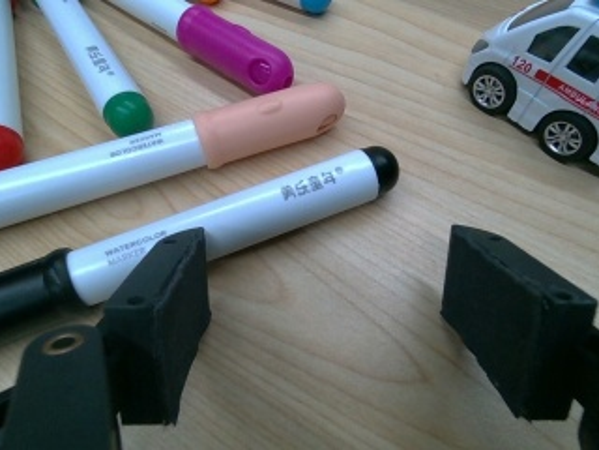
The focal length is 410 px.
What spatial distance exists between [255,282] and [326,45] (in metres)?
0.10

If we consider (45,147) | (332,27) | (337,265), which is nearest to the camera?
(337,265)

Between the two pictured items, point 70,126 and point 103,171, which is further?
point 70,126

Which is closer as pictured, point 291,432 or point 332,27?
point 291,432

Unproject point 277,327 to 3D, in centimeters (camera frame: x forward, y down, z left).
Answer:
(10.3, 2.6, 0.6)

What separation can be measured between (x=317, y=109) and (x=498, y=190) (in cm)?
6.1

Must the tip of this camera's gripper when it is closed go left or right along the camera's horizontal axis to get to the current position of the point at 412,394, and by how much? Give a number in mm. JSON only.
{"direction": "right", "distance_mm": 20}

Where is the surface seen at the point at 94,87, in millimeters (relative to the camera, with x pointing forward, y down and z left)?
(129, -44, 66)

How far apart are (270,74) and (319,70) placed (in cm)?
2.8

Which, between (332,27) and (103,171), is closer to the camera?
(103,171)

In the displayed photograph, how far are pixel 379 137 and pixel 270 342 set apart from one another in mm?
76

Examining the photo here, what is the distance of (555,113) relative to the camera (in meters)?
0.12

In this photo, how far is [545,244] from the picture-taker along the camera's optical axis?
0.381 ft

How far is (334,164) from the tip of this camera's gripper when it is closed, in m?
0.02

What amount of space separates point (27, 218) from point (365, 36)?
0.451 feet

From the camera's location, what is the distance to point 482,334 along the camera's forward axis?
72mm

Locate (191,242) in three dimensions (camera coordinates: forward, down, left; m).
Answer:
(0.084, 0.004, 0.022)

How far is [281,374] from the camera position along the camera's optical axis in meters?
0.10

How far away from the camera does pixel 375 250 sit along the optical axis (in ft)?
0.38

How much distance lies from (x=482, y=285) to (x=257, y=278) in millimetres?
58

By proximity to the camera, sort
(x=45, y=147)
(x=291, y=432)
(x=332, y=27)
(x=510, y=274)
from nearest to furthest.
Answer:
(x=510, y=274)
(x=291, y=432)
(x=45, y=147)
(x=332, y=27)

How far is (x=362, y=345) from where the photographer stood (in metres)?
0.10

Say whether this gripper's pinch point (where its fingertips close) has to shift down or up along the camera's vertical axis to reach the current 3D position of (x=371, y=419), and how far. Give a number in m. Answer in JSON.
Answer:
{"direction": "down", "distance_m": 0.038}

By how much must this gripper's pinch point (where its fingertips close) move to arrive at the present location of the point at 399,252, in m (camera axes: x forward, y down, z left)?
(0.002, 0.001, -0.021)

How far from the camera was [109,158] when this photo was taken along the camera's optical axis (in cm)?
11.4

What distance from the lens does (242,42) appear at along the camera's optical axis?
137 mm

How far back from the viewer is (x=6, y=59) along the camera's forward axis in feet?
0.46
